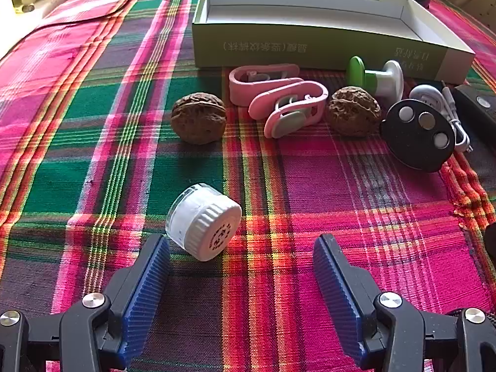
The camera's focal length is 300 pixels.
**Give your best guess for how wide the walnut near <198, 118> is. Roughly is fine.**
29 mm

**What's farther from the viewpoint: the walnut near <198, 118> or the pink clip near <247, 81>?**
the pink clip

